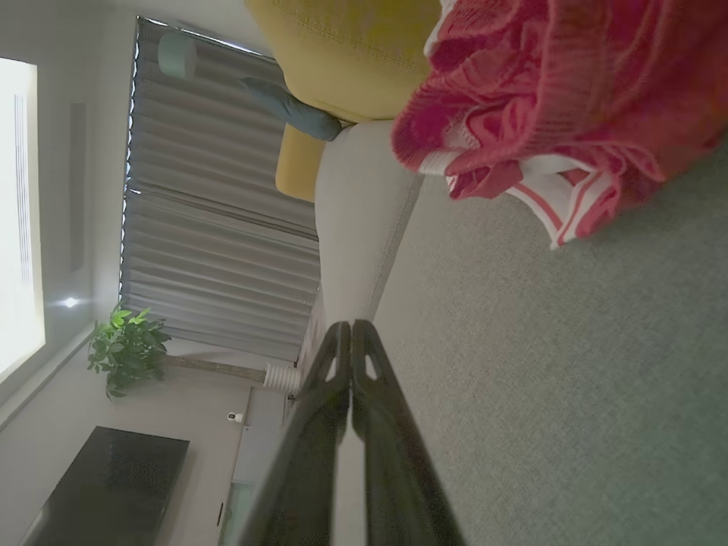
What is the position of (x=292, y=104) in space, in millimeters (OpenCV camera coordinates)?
(-331, -773, 1766)

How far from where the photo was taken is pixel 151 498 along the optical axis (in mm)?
2358

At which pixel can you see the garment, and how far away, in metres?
(566, 98), 0.107 metres

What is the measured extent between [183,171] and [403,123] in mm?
3981

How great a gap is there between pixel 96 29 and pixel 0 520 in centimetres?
374.1

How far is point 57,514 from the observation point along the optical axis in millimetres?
2073

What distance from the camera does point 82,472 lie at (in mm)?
2368

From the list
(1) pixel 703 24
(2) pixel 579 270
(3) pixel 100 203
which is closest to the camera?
(1) pixel 703 24

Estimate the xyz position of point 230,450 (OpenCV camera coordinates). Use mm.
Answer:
(-1123, 1501, 2988)

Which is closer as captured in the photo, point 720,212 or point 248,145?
point 720,212

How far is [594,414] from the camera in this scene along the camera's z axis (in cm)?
14.9

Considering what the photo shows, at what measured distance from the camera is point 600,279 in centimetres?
16.2

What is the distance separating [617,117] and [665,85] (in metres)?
0.013

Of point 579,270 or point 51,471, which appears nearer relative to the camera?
point 579,270

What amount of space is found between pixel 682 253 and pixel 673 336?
1.17 inches

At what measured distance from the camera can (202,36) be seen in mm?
3255

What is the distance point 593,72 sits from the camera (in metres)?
0.103

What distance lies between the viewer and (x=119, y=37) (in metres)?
3.163
